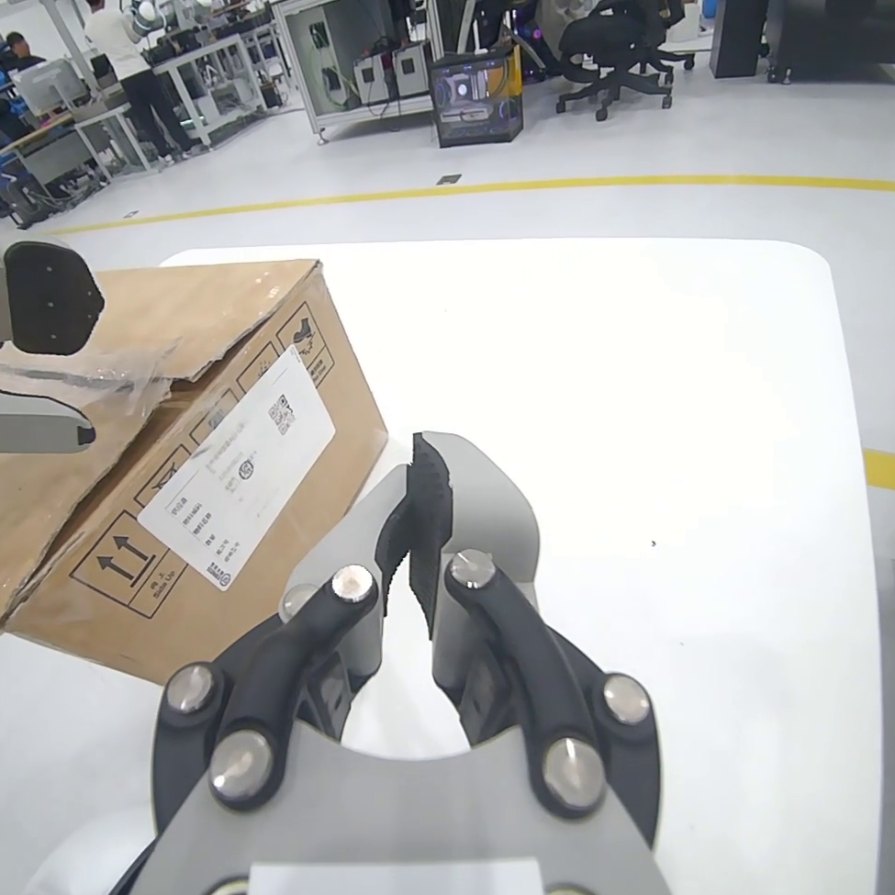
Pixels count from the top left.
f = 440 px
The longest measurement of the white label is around 12.3 cm.
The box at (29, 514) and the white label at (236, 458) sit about 9.0 cm from each other.
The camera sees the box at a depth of 18.2 cm.
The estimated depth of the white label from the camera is 23.5 cm.
